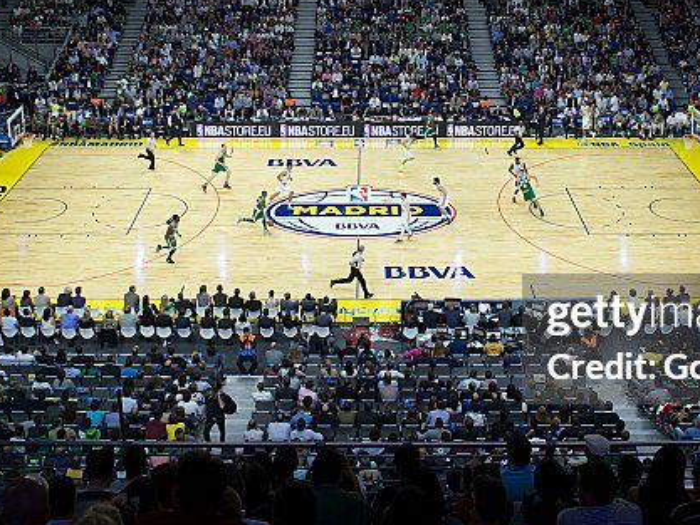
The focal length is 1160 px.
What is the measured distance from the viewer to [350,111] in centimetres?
4176

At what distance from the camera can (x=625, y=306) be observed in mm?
18438

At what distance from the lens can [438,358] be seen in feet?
69.4

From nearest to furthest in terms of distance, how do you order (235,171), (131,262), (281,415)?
1. (281,415)
2. (131,262)
3. (235,171)

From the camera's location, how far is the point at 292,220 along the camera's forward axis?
1281 inches

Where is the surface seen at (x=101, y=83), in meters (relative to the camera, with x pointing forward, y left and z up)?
(44.22, 9.58, 6.92)

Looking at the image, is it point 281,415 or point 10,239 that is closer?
point 281,415

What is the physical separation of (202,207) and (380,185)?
5608 mm

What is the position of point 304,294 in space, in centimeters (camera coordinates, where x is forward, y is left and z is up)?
(2708, 105, -72)

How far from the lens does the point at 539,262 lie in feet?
95.6

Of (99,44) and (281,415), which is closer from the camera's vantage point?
(281,415)

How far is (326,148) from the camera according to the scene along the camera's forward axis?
40337 millimetres

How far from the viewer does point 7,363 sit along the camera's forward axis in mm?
21082

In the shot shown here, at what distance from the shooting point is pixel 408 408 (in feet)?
58.9

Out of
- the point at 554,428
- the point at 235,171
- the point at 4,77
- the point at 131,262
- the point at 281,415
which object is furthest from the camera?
the point at 4,77

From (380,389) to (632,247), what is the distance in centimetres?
1319

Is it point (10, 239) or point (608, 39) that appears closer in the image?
point (10, 239)

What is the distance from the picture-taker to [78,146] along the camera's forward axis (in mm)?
40735

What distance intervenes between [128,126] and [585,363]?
26.8m

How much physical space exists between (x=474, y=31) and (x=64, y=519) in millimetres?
41343

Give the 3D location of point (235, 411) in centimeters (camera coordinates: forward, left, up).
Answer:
(1963, 190, -246)

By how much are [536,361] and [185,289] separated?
10.7 m

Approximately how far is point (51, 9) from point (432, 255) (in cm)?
2514
